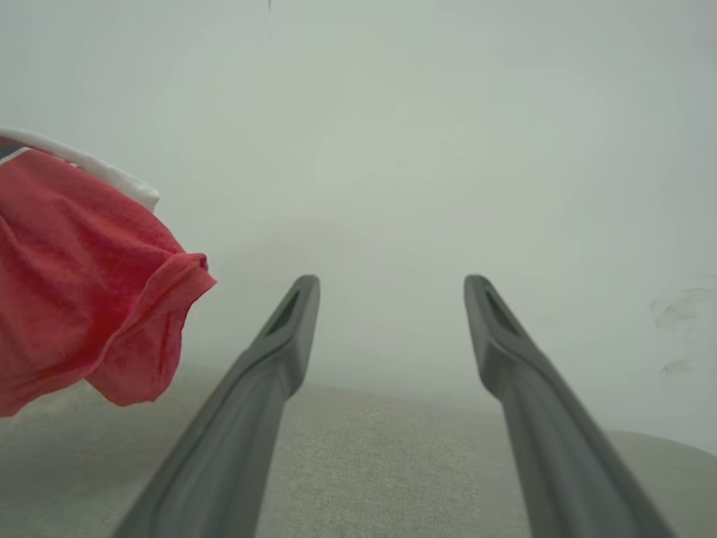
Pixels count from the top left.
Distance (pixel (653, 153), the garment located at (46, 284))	0.686 m
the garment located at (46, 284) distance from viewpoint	0.244 m
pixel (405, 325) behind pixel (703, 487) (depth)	0.277 m
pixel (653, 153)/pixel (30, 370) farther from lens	pixel (653, 153)
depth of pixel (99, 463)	0.316 m
